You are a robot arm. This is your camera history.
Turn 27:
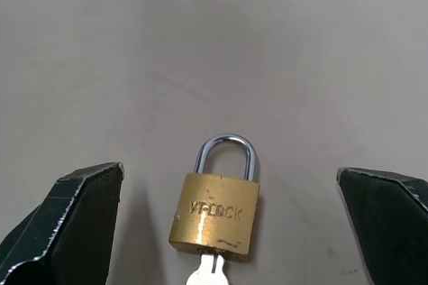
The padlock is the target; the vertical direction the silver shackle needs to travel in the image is down.
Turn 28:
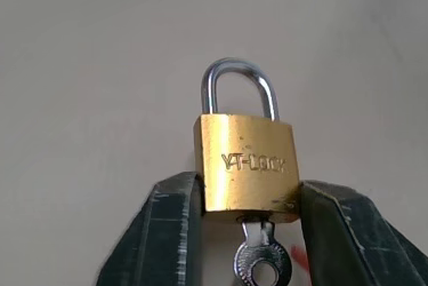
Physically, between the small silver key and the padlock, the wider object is the padlock.
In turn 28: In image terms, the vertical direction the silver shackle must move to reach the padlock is down.
